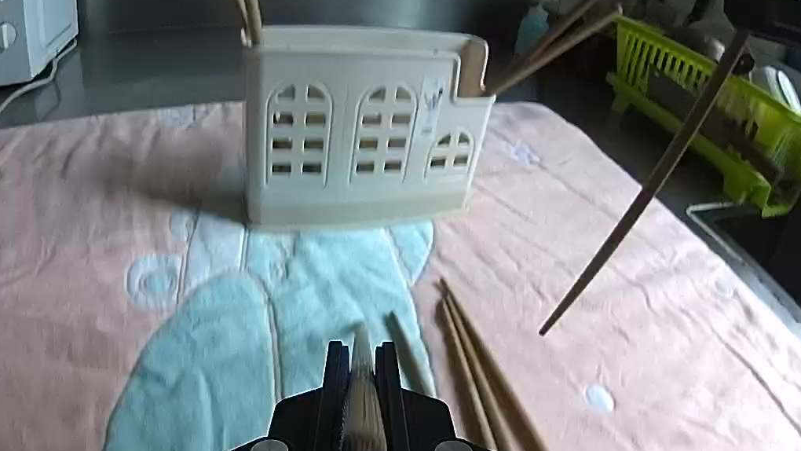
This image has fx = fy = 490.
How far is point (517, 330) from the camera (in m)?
0.318
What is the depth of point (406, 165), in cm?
37.2
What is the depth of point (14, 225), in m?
0.330
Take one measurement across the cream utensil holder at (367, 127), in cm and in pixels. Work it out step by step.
Real size ≈ 15.9 cm
Edges: (367, 28), (371, 224)
Size in the image = √((371 - 367)² + (224 - 28)²) = 196 px
